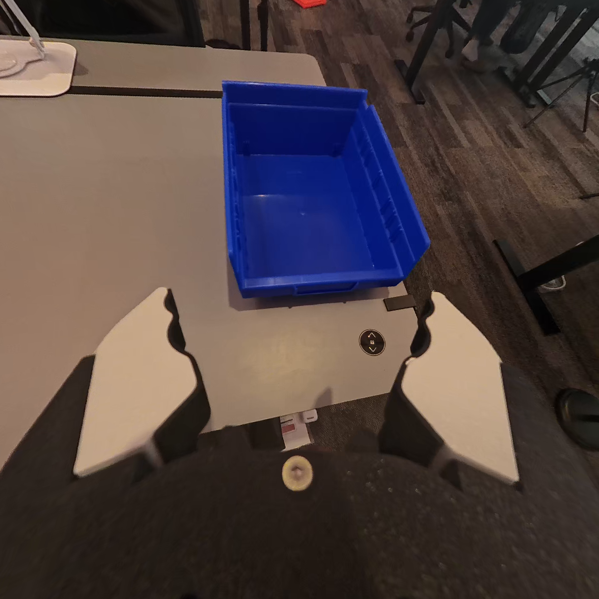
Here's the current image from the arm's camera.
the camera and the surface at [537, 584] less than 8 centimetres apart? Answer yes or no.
yes
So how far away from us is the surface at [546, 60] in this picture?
225.4 centimetres
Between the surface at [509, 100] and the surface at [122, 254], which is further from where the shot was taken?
the surface at [509, 100]
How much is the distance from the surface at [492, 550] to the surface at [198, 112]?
61.2 centimetres
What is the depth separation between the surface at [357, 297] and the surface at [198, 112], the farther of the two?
11.0 centimetres
